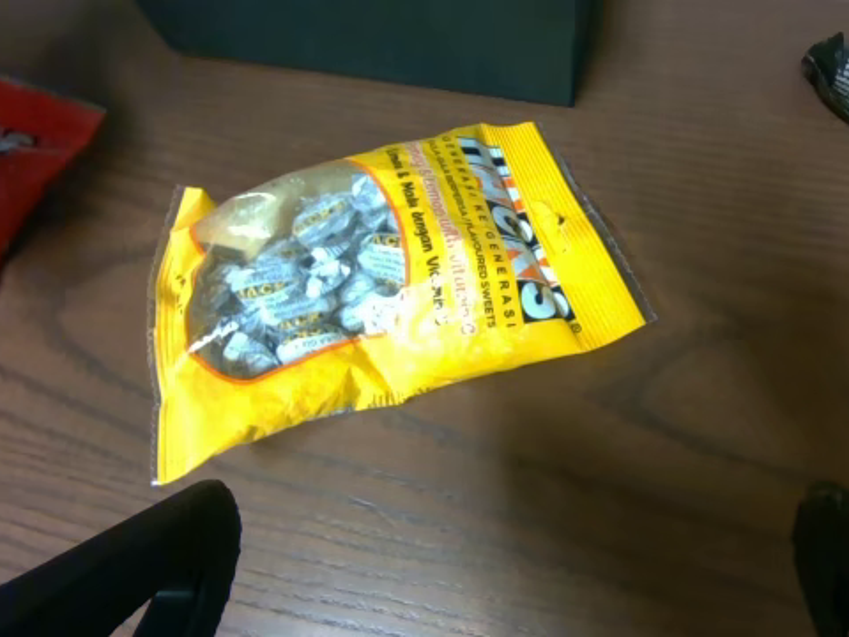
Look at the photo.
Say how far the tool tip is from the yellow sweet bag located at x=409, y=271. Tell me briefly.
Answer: 0.111 m in a straight line.
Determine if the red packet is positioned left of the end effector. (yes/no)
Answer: yes
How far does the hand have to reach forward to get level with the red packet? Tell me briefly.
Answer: Roughly 0.181 m.
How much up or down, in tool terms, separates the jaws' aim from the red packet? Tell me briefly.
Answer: Shift 0.043 m up to line up.
